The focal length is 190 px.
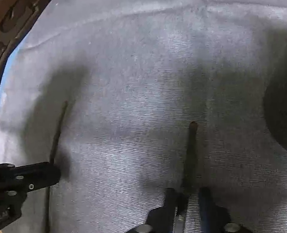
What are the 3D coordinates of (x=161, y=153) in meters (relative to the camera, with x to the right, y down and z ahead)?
(0.012, 0.026, 0.126)

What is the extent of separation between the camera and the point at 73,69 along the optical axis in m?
0.203

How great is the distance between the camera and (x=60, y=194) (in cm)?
15.4

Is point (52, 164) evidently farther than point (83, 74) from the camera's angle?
No

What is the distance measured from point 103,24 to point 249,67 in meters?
0.180

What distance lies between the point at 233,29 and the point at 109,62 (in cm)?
12.3

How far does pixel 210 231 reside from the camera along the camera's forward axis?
6.8cm

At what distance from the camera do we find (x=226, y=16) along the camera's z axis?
0.490 ft

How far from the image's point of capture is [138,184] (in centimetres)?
12.6

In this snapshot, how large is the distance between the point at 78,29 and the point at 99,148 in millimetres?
188

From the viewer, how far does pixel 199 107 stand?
127 millimetres

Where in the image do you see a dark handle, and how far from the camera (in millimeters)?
(190, 149), 118 millimeters

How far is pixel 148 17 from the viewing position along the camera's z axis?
18.5 centimetres

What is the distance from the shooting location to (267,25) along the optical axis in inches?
5.13

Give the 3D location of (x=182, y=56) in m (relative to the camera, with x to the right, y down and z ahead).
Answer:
(0.031, -0.052, 0.150)

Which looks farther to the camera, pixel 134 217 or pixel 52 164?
pixel 52 164

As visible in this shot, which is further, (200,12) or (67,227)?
(200,12)

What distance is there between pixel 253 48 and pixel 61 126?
19.3cm
